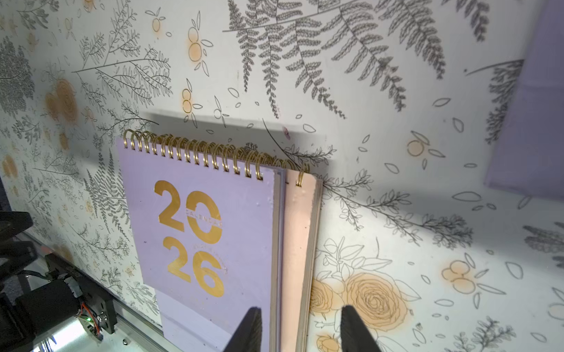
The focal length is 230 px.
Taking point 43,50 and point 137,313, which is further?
point 137,313

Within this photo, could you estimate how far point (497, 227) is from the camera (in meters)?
0.101

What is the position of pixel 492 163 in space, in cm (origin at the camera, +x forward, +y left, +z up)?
(9.8, -9.5, 0.5)

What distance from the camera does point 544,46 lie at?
83 millimetres

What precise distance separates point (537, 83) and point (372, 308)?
5.24 inches

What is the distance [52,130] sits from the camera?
1.072 feet

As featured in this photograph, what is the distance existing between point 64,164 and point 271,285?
0.348 meters

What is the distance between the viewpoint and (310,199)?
0.433 ft

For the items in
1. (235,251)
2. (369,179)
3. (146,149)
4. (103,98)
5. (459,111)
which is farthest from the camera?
(103,98)

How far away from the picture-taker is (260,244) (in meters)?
0.145

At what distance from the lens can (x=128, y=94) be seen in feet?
0.740

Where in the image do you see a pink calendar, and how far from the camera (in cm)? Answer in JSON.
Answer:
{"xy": [297, 265], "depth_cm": 14.6}

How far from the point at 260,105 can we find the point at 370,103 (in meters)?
0.070

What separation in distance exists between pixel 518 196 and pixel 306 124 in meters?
0.107

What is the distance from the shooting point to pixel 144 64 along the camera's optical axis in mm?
204

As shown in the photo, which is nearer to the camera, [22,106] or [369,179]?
[369,179]

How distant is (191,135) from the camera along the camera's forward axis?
0.194 metres

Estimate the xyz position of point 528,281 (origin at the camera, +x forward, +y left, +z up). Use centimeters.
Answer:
(9.9, -11.6, -4.6)
